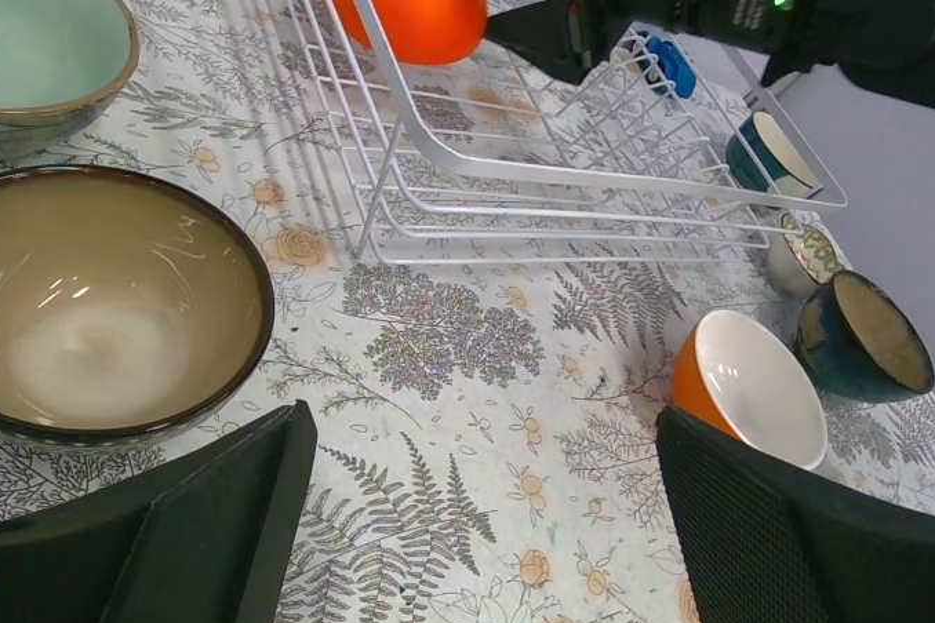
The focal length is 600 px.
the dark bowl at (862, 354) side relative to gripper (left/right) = right
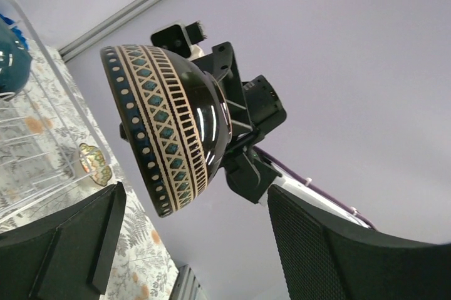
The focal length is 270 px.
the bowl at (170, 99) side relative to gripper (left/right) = left
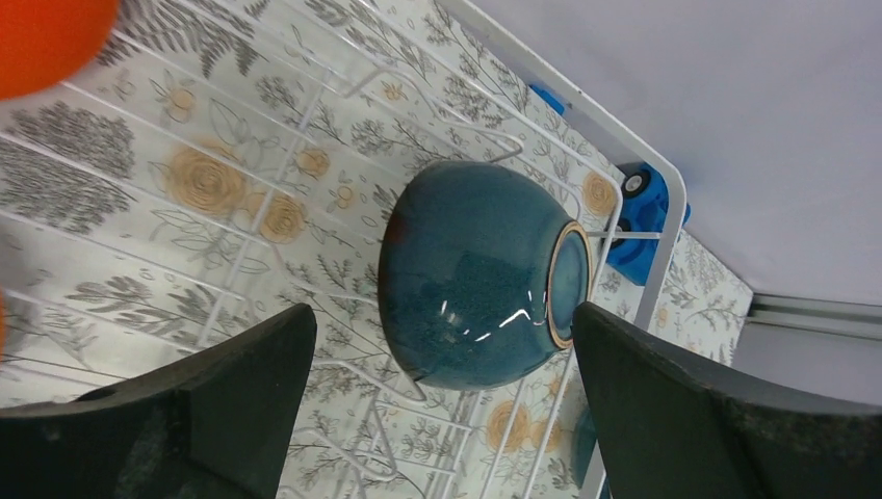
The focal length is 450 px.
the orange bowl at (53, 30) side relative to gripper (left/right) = left
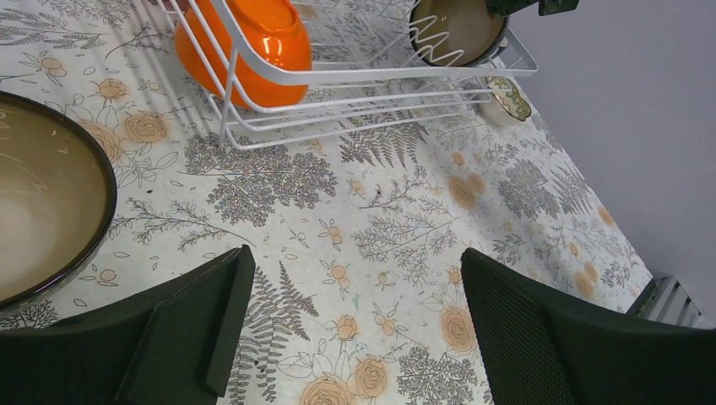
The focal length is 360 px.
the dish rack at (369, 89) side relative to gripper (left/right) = right
